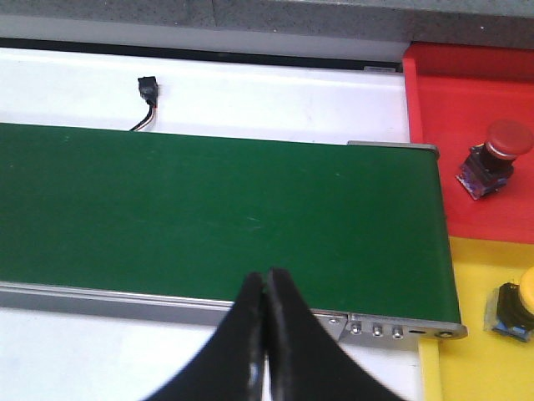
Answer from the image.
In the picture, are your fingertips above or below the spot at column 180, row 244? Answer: below
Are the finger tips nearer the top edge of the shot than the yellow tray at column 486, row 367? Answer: yes
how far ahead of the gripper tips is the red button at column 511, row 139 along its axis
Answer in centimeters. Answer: 24.6
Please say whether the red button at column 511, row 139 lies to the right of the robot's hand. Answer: yes
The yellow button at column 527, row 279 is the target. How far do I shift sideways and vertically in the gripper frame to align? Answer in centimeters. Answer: 17.9 right and 8.8 down
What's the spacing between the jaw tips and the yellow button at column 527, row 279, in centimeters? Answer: 25.1
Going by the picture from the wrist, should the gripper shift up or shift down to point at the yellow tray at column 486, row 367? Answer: down
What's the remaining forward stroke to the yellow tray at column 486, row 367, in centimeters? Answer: 15.9
